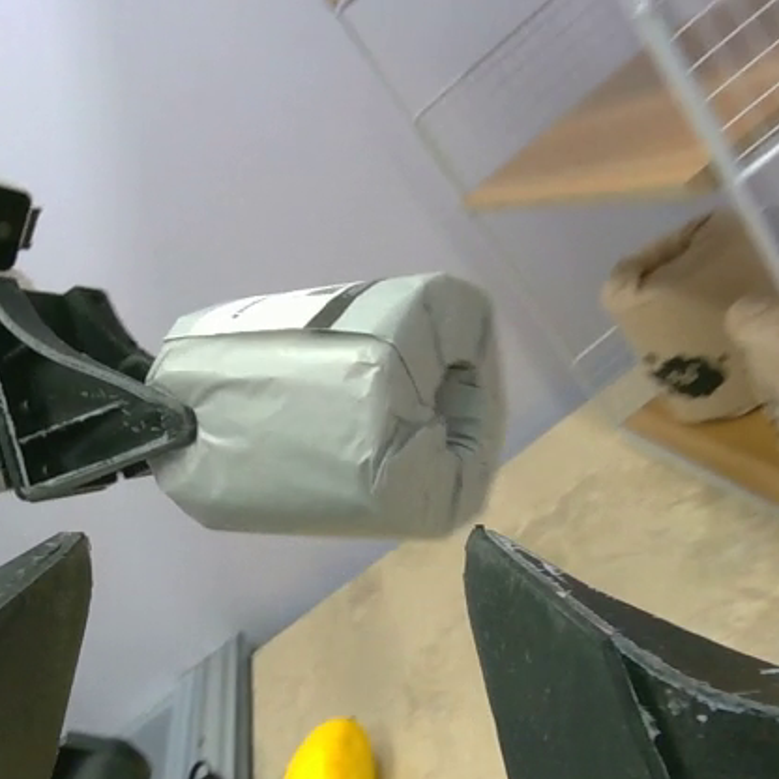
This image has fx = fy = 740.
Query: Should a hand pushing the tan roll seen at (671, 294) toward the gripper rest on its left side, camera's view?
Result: no
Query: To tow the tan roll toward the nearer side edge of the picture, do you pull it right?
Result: yes
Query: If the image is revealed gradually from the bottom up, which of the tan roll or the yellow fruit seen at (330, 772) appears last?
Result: the tan roll
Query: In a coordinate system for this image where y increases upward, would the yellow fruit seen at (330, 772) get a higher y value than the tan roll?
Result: no
